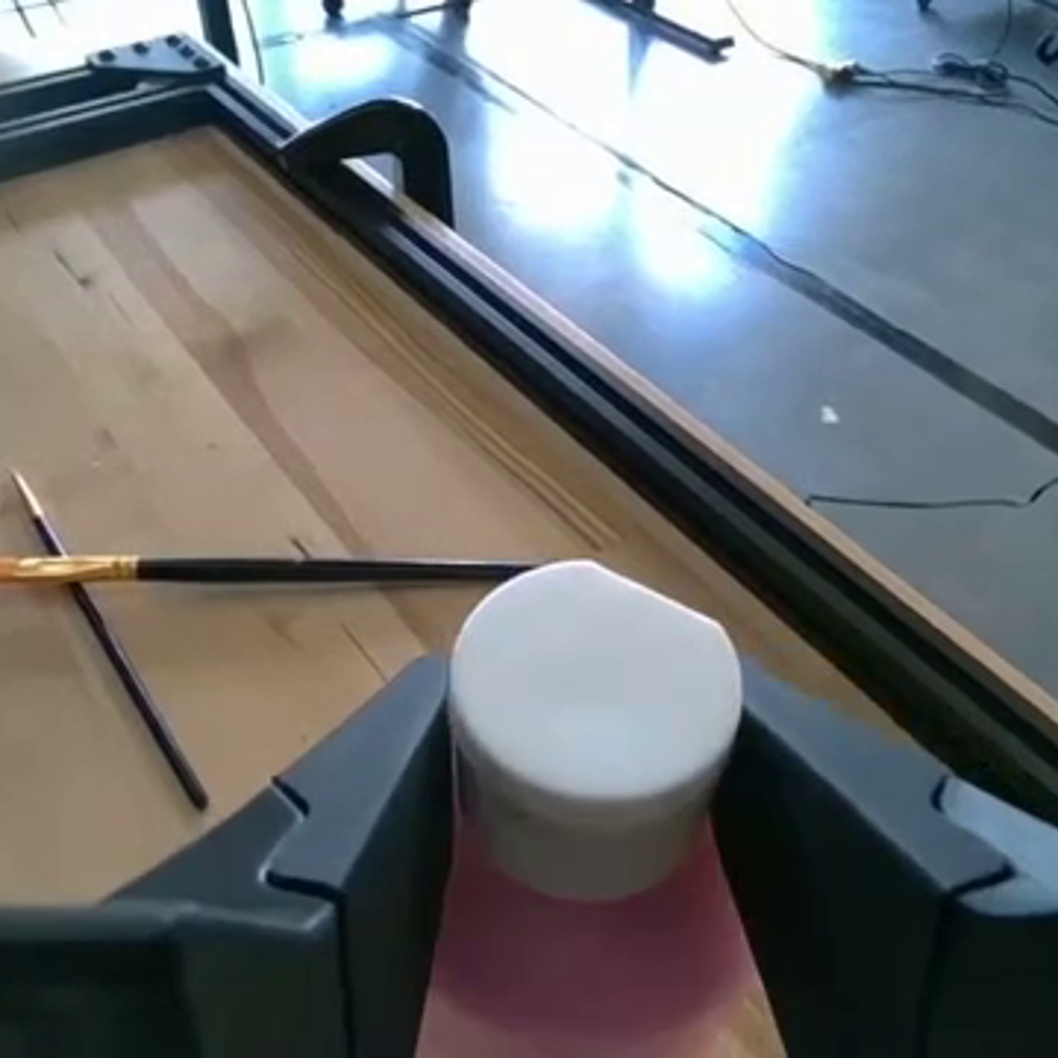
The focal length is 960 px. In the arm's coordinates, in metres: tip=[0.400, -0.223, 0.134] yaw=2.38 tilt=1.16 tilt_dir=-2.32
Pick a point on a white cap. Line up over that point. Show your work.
White cap: at (592, 706)
Going straight down, the gripper lands at: (593, 690)
Offset right in the image ≈ -0.003 m
Offset up in the image ≈ -0.016 m
Image right, in the arm's axes = (cos(yaw), sin(yaw)) = (cos(2.38), sin(2.38)) = (-0.724, 0.690)
Image up, in the arm's axes = (-sin(yaw), cos(yaw)) = (-0.690, -0.724)
Move = offset right × image right + offset up × image up = -0.003 × (-0.724, 0.690) + (-0.016) × (-0.690, -0.724) = (0.013, 0.010) m
Target = tip + move = (0.400, -0.223) + (0.013, 0.010) = (0.413, -0.213) m
Distance to move = √(0.013² + 0.010²) = 0.016 m
Already lined up (within 0.02 m)? 0.016 < 0.02, so yes
